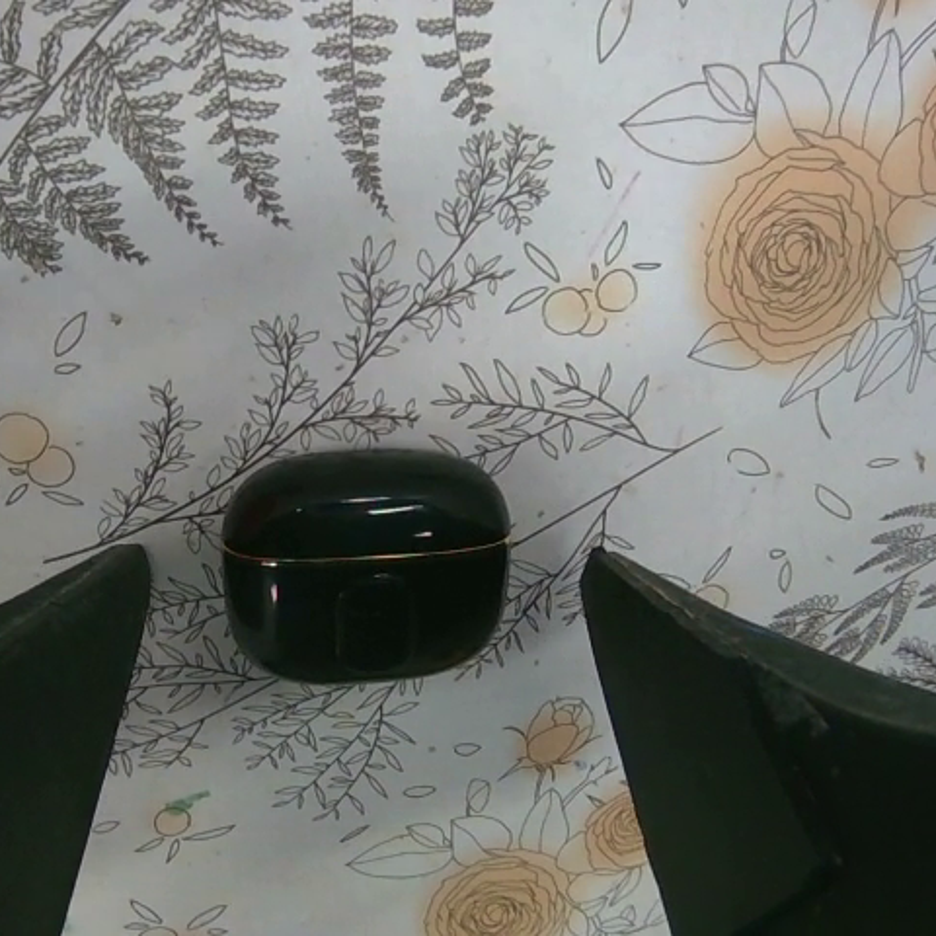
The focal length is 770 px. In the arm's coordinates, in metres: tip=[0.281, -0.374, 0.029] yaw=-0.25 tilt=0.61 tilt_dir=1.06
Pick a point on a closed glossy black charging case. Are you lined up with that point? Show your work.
Closed glossy black charging case: at (365, 525)
Spot straight below the gripper: (365, 567)
Offset right in the picture: about -0.002 m
Offset up in the picture: about 0.014 m
Picture right, in the arm's axes = (cos(yaw), sin(yaw)) = (cos(-0.25), sin(-0.25)) = (0.969, -0.247)
Picture up, in the arm's axes = (-sin(yaw), cos(yaw)) = (0.247, 0.969)
Move = offset right * picture right + offset up * picture up = -0.002 * (0.969, -0.247) + 0.014 * (0.247, 0.969) = (0.002, 0.014) m
Goal = tip + move = (0.281, -0.374) + (0.002, 0.014) = (0.283, -0.360) m
Distance to move = sqrt(0.002^2 + 0.014^2) = 0.014 m
Lined up (within 0.02 m)? 0.014 < 0.02, so yes
